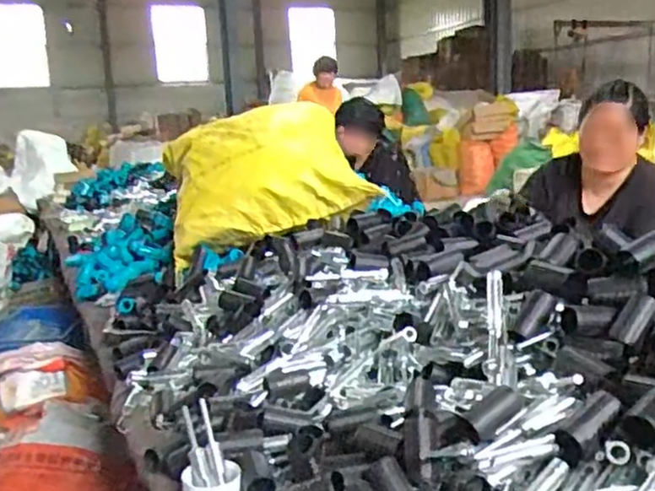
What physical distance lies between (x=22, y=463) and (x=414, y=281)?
4.995ft

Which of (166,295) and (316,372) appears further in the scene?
(166,295)

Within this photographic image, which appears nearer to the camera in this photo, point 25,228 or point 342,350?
point 342,350

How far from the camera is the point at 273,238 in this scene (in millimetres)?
1248

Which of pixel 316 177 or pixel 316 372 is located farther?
pixel 316 177

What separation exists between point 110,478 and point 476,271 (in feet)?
5.460

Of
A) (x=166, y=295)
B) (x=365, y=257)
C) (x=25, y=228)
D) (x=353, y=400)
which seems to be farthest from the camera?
(x=25, y=228)

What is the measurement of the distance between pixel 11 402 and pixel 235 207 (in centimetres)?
91.6

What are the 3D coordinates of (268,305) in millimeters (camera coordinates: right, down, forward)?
(-102, 105, 1159)

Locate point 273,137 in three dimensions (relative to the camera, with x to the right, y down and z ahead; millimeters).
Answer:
(-124, -245, 1518)

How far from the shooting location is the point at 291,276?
1.138 metres

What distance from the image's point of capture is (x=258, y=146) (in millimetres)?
1502

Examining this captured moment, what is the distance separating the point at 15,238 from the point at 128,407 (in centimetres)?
125.1

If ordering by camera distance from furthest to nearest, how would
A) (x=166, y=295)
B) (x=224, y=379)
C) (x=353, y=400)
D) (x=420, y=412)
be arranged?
(x=166, y=295) → (x=224, y=379) → (x=353, y=400) → (x=420, y=412)

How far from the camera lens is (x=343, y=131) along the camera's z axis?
2.819m

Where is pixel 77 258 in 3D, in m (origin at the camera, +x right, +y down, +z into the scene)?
(-0.814, 0.043, 2.157)

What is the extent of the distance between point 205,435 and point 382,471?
0.237 m

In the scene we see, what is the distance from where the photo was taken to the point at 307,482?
700 millimetres

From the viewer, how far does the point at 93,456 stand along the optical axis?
210.5cm

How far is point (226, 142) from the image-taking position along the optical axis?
1.502 metres

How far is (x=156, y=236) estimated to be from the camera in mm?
1851

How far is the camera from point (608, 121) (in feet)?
6.203

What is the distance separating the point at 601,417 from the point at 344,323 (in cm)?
45.6
